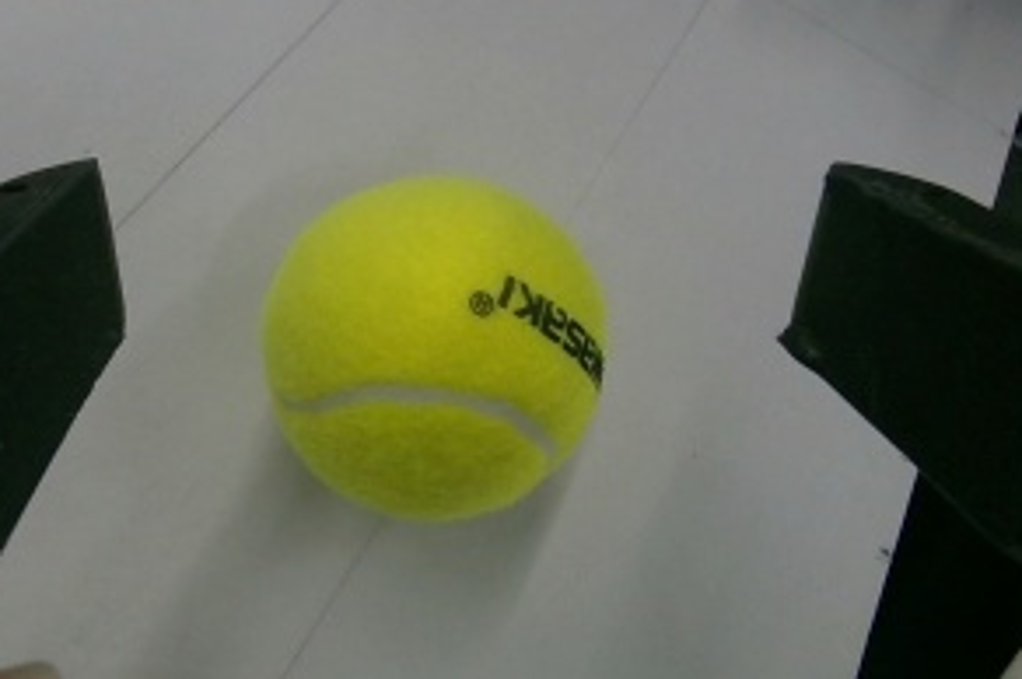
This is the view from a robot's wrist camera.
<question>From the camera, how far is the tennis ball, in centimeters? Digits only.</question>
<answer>12.1</answer>
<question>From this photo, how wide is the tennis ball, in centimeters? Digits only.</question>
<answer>6.0</answer>
